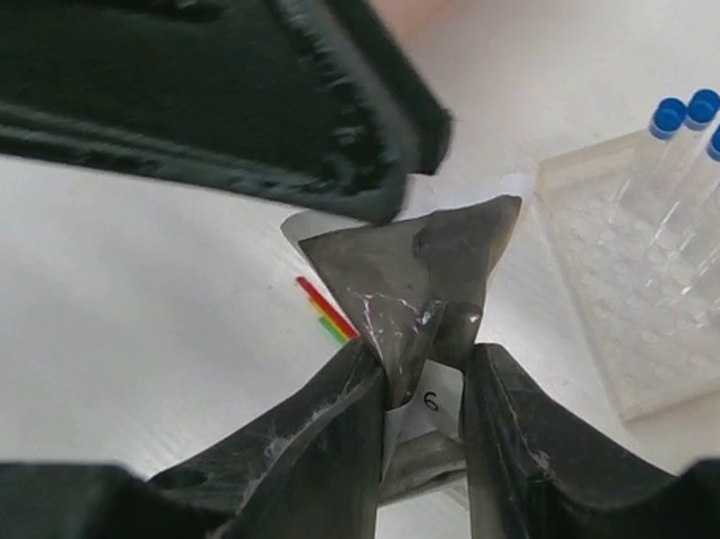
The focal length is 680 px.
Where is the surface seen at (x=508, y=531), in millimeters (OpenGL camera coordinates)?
(17, -30, -75)

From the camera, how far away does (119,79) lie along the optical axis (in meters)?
0.093

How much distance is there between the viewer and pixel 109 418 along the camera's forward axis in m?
0.365

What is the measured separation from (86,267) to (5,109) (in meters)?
0.319

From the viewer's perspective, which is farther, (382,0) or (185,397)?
(185,397)

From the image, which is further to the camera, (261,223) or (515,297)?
(261,223)

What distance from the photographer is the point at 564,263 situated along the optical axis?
1.148 feet

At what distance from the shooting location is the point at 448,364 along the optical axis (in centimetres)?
13.1

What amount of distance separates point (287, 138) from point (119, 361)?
0.310m

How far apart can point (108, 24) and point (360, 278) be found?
66 mm

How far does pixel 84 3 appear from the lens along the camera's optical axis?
0.300 ft

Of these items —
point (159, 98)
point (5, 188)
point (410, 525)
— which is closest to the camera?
point (159, 98)

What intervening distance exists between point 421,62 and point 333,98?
1.079 ft

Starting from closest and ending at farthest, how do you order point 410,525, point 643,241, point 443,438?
point 443,438, point 410,525, point 643,241

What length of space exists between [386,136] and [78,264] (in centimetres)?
34.2

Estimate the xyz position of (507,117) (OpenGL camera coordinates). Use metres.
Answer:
(0.084, 0.086, -0.382)

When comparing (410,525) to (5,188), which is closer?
(410,525)

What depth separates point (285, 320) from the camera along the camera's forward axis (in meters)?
0.366

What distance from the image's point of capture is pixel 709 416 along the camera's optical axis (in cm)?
31.5

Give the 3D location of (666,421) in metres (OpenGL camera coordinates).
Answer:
(0.150, -0.074, -0.318)

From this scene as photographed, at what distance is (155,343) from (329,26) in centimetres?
31.1

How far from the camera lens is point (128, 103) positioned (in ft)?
0.307

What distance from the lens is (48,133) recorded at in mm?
92
